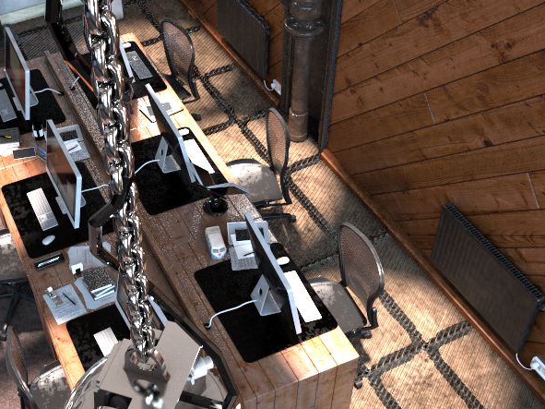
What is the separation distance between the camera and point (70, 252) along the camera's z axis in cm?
576

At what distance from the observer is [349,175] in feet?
24.3

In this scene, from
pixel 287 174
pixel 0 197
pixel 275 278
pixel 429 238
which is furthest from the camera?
pixel 287 174

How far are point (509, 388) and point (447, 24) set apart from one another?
2.59m

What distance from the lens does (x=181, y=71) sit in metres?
7.58

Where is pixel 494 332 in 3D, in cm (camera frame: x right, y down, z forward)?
(164, 95, 621)

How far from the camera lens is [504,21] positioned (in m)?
5.08

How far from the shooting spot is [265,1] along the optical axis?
25.5ft

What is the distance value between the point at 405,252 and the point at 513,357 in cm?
125

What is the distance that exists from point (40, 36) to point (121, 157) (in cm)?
898

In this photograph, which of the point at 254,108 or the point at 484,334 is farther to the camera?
the point at 254,108

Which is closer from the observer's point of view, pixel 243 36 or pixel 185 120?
pixel 185 120

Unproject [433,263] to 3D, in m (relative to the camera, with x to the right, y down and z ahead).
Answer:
(1.25, 0.46, 6.51)

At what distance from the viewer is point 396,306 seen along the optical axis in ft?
21.2

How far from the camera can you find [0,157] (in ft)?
21.2

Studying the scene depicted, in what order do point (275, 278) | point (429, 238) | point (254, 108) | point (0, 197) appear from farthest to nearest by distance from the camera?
point (254, 108) → point (429, 238) → point (0, 197) → point (275, 278)

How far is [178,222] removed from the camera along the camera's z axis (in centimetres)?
601

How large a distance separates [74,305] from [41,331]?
893mm

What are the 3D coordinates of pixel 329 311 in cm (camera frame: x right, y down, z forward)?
(38, 71, 547)

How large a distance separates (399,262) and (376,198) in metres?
0.64

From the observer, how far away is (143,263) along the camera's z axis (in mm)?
677

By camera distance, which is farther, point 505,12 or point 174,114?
point 174,114

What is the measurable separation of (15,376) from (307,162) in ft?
12.3
